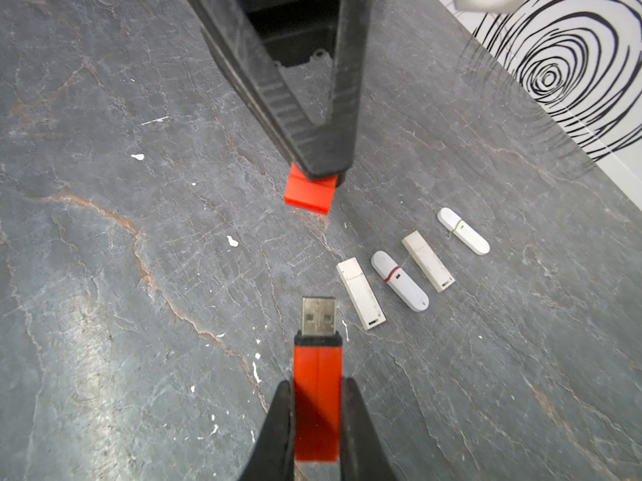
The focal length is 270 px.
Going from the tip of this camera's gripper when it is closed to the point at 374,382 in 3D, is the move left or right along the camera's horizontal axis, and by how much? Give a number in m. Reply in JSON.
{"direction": "right", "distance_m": 0.042}

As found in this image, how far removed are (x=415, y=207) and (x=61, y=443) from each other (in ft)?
1.043

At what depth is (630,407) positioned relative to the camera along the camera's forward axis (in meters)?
0.244

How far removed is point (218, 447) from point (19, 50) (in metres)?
0.396

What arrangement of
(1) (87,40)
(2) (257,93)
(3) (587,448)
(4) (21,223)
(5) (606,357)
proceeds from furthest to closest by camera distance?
(1) (87,40) > (5) (606,357) > (3) (587,448) > (4) (21,223) > (2) (257,93)

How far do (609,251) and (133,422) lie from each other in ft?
1.621

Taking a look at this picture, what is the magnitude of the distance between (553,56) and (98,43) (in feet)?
2.118

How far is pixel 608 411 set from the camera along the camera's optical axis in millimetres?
238

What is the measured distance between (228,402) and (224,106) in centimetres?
26.7

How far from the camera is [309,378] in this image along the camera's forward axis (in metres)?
0.091

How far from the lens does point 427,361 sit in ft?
0.725

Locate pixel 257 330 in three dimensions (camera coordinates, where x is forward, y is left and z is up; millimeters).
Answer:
(202, 48, -63)

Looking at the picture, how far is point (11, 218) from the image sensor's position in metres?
0.197

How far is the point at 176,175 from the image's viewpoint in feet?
0.795

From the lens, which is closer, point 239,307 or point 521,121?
point 239,307

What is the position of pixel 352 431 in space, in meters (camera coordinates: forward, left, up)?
(0.066, -0.008, -0.044)

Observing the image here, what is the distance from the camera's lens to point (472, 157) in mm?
345

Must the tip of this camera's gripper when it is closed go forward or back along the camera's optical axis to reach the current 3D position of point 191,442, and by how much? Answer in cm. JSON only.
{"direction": "forward", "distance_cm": 7.1}

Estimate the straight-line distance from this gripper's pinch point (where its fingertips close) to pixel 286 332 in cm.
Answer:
11.5

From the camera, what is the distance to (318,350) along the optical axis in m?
0.090

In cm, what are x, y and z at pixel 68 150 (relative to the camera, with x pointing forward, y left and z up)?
(23.0, 22.1, 7.3)

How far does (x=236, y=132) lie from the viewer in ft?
0.917

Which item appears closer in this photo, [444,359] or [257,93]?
[257,93]

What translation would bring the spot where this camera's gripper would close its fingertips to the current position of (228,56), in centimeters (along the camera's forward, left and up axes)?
(-1.3, 2.8, 10.3)

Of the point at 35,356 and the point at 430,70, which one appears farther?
the point at 430,70

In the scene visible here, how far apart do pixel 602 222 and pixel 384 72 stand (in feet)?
1.097

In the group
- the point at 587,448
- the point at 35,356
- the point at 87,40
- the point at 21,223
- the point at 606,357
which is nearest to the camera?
the point at 35,356
